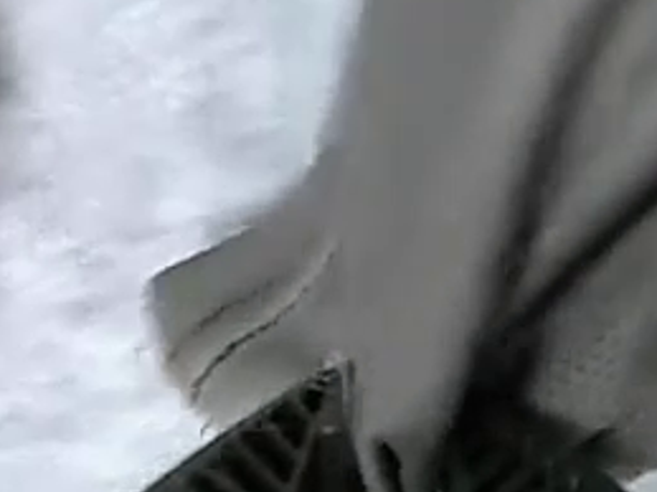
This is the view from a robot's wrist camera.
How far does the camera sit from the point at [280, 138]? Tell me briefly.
The camera is 16 cm from the point at [280, 138].
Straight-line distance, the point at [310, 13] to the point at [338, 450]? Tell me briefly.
approx 6 cm
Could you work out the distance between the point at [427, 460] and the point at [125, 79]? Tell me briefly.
About 7 cm apart.
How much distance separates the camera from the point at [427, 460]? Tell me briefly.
12 cm from the camera.
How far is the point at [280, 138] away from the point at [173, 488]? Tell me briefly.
Looks like 6 cm.
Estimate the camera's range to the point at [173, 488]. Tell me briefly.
Depth: 10 cm.
